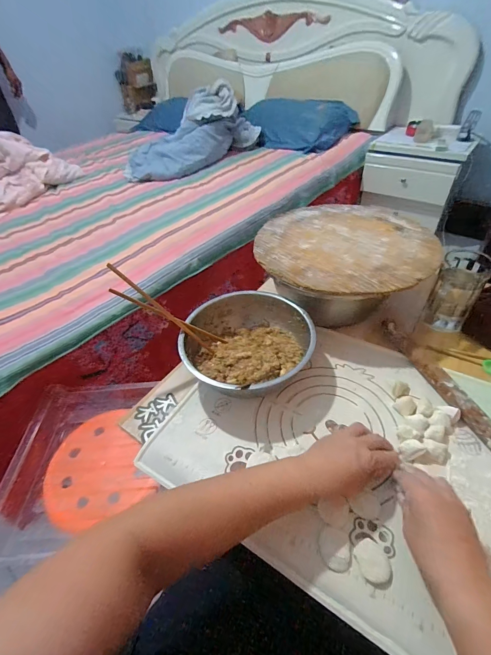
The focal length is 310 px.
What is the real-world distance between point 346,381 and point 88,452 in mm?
613

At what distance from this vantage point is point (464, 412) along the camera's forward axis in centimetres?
46.1

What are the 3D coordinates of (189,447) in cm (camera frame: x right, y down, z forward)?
(-8.6, 18.3, 47.5)

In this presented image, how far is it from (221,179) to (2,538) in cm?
137.5

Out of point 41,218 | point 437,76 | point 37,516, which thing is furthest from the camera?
point 437,76

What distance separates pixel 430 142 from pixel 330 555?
73.03 inches

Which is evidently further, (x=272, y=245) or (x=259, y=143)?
(x=259, y=143)

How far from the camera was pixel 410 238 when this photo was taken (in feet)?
2.03

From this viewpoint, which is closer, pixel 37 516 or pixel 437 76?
pixel 37 516

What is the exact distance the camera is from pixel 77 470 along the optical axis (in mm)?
705

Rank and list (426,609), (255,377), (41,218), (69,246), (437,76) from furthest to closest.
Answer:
(437,76), (41,218), (69,246), (255,377), (426,609)

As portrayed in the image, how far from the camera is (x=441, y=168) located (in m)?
1.45

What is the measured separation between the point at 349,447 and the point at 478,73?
2.07m

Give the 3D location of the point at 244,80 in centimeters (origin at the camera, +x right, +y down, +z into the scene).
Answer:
(-1.0, -170.1, 213.5)

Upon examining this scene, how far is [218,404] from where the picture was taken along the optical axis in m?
0.53

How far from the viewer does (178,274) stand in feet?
3.13

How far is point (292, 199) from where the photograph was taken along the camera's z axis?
1269 millimetres

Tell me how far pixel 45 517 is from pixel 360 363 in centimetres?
71.1

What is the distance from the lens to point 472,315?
0.60 m

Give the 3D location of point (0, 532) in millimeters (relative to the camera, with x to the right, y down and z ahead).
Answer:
(-462, 386, 584)

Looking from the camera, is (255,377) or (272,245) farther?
(272,245)

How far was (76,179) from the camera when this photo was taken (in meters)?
1.49

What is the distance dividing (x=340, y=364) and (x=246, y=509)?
325 millimetres
